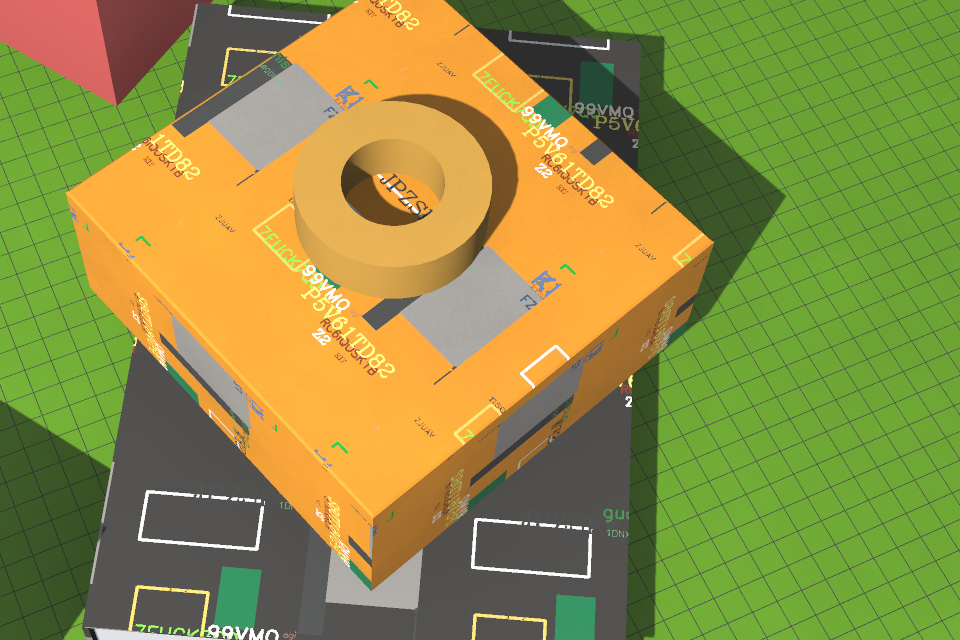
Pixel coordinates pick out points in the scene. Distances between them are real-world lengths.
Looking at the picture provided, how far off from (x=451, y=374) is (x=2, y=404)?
0.18 m

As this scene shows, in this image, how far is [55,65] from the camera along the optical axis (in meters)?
0.68

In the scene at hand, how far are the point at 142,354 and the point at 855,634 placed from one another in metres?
0.26

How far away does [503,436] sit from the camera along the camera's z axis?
1.787 feet

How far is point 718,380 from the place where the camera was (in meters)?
0.64

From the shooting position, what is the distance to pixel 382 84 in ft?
1.91

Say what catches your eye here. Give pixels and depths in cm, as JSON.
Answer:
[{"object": "box", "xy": [370, 371], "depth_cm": 53.1}]

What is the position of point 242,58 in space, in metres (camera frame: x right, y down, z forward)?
(-0.089, -0.098, 0.660)

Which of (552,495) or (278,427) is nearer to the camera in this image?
(278,427)

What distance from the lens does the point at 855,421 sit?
0.63 metres

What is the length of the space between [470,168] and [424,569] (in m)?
0.13

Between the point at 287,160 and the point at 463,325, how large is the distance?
0.08 m

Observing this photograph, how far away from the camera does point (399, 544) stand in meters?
0.55

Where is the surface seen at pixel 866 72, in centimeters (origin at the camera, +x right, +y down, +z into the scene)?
(15.5, -9.9, 71.0)

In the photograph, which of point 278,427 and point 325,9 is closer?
point 278,427

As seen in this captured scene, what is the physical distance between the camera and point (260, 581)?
560 mm

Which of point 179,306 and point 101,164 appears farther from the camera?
point 101,164

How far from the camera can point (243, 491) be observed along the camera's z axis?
0.57 meters
